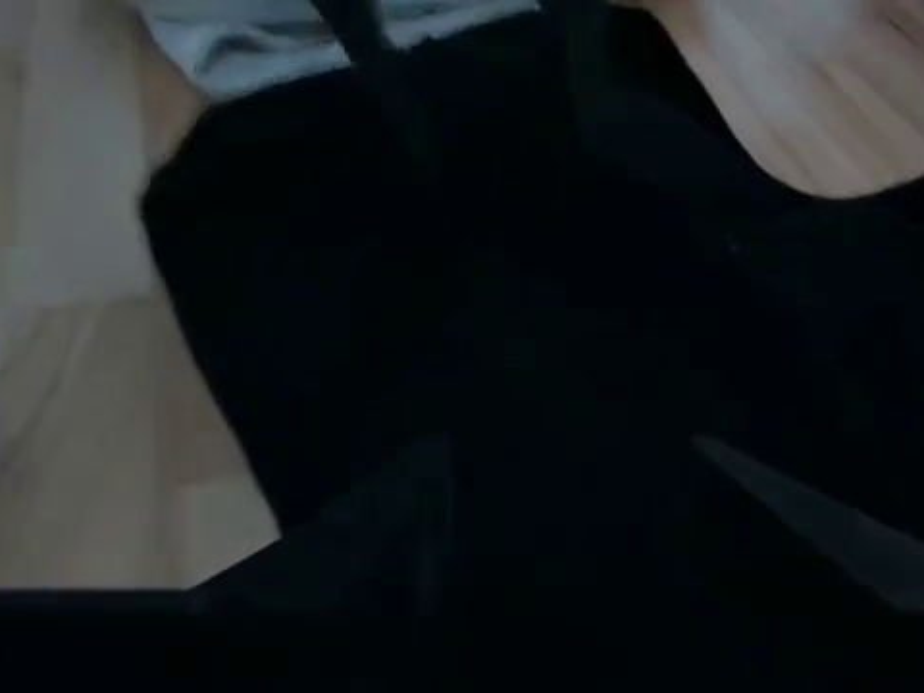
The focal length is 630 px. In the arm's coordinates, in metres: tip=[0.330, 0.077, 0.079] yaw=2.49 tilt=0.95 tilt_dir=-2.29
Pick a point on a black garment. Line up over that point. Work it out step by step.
Black garment: pixel (480, 324)
Going straight down, the gripper lands at: (518, 578)
Gap right in the picture ≈ -0.013 m
Gap up in the picture ≈ 0.087 m
Picture right, in the arm's axes = (cos(yaw), sin(yaw)) = (cos(2.49), sin(2.49)) = (-0.795, 0.606)
Picture up, in the arm's axes = (-sin(yaw), cos(yaw)) = (-0.606, -0.795)
Move = gap right × picture right + gap up × picture up = -0.013 × (-0.795, 0.606) + 0.087 × (-0.606, -0.795) = (-0.042, -0.077) m
Target = tip + move = (0.330, 0.077) + (-0.042, -0.077) = (0.288, 0.000) m
Distance to move = √((-0.042)² + (-0.077)²) = 0.088 m
Lined up already (within 0.02 m)? 0.088 ≥ 0.02, so no
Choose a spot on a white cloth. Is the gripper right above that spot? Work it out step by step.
White cloth: pixel (245, 45)
Going straight down, the gripper lands at: (518, 578)
Gap right in the picture ≈ -0.124 m
Gap up in the picture ≈ 0.226 m
Picture right, in the arm's axes = (cos(yaw), sin(yaw)) = (cos(2.49), sin(2.49)) = (-0.795, 0.606)
Picture up, in the arm's axes = (-sin(yaw), cos(yaw)) = (-0.606, -0.795)
Move = gap right × picture right + gap up × picture up = -0.124 × (-0.795, 0.606) + 0.226 × (-0.606, -0.795) = (-0.038, -0.255) m
Target = tip + move = (0.330, 0.077) + (-0.038, -0.255) = (0.292, -0.178) m
Distance to move = √((-0.038)² + (-0.255)²) = 0.258 m
Lined up (within 0.02 m)? 0.258 ≥ 0.02, so no
